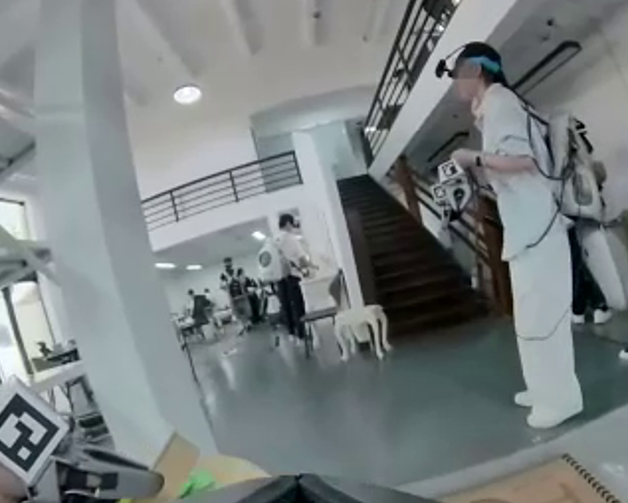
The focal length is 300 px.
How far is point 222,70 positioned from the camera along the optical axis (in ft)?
19.78

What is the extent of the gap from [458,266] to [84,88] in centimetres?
370.7

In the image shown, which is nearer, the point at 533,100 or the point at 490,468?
the point at 490,468

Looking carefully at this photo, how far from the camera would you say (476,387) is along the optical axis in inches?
57.34

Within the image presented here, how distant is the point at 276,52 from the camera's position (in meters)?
6.15

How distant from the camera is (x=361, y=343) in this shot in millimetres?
2752

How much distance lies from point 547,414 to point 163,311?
157.7cm

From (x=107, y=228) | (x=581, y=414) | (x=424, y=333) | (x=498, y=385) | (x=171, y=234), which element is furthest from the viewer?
(x=171, y=234)

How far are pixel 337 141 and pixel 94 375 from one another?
6.74 m

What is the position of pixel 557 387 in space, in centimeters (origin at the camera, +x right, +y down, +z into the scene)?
(102.1, 50.4, 95.4)

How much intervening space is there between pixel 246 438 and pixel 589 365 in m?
2.05

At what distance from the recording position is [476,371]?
5.394 feet

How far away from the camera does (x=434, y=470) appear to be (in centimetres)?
88.8

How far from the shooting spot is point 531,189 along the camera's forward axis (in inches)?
41.00

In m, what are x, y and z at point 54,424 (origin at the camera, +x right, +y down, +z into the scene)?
(-0.228, 0.136, 0.180)

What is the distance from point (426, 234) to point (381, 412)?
3.17 meters

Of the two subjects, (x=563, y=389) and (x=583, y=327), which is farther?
(x=583, y=327)

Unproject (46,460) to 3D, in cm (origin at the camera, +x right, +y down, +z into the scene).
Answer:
(-22.5, 15.8, 15.6)

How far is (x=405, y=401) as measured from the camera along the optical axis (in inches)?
59.75

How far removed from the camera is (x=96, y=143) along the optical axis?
2.662ft

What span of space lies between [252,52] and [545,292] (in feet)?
23.17

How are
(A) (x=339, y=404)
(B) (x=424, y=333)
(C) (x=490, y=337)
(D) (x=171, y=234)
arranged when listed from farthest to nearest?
(D) (x=171, y=234)
(B) (x=424, y=333)
(C) (x=490, y=337)
(A) (x=339, y=404)
